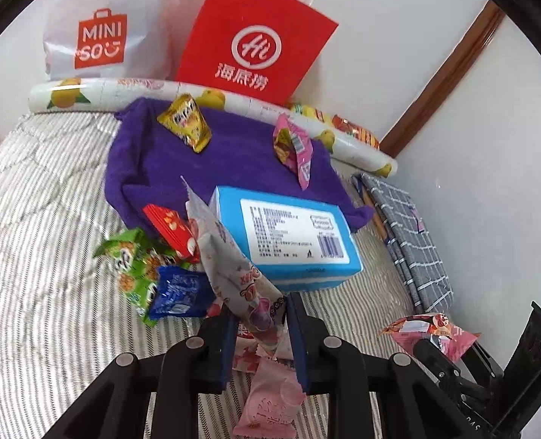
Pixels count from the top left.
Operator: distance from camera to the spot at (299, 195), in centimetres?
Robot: 35.9 cm, roughly.
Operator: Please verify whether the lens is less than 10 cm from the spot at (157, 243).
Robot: No.
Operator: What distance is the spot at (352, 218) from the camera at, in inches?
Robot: Approximately 13.0 in.
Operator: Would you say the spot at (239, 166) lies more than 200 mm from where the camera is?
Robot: Yes.
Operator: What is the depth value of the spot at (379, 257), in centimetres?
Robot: It's about 37.4 cm away.
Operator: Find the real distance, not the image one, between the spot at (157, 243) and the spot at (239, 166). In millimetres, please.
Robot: 196 mm
